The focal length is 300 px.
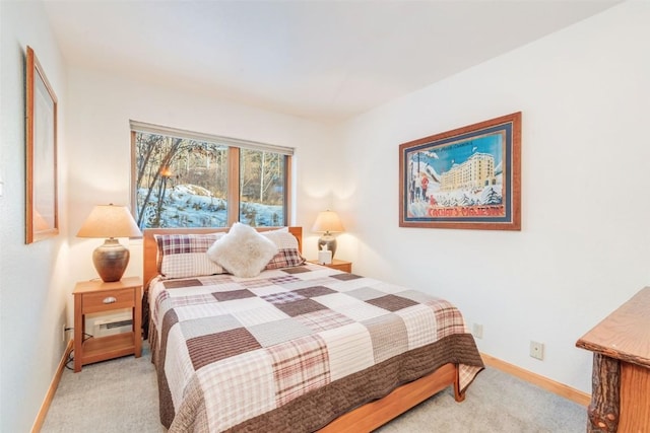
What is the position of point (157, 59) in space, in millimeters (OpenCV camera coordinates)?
(-1339, -1261, 2371)

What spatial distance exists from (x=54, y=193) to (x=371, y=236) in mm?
2800

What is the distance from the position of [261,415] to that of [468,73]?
281cm

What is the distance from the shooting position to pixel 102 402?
181 cm

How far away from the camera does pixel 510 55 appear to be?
2229mm

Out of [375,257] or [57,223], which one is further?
[375,257]

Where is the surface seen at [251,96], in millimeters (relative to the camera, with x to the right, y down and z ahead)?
(-774, -1260, 3111)

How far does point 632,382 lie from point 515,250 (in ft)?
5.36

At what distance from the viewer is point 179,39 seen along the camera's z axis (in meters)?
2.09

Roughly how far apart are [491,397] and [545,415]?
28 cm

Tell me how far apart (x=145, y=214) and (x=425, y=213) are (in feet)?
9.06

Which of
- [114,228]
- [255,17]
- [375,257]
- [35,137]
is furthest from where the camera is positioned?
[375,257]

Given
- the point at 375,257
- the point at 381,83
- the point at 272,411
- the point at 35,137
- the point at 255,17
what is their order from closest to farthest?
the point at 272,411, the point at 35,137, the point at 255,17, the point at 381,83, the point at 375,257

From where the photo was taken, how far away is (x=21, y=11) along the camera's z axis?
1396 millimetres

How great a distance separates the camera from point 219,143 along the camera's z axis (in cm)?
329

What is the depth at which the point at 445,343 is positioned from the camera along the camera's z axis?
69.9 inches

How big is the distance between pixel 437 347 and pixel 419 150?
1832 mm

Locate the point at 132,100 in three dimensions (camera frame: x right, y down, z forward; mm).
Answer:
(-1792, -1078, 2756)

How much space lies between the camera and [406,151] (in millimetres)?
3010

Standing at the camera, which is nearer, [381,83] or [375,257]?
[381,83]

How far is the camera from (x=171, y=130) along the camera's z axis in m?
2.97

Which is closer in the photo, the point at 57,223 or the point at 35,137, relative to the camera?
the point at 35,137

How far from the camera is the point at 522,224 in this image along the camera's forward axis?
2.16 meters
